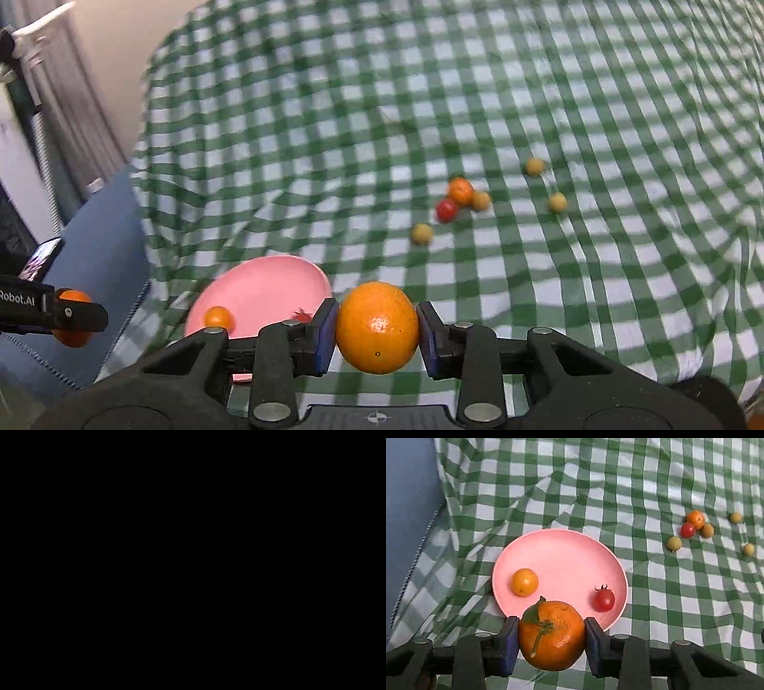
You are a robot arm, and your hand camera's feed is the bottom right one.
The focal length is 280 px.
the small yellow-orange round fruit at (524, 581) width estimate ... 40 mm
farther target (the small yellow-orange round fruit at (524, 581), the dull yellow round fruit at (707, 530)) ... the dull yellow round fruit
far object the dark calyx at (603, 589) vs the red cherry tomato at (687, 529) ... the red cherry tomato
depth at the shallow round pink plastic plate at (561, 563) ... 448 mm
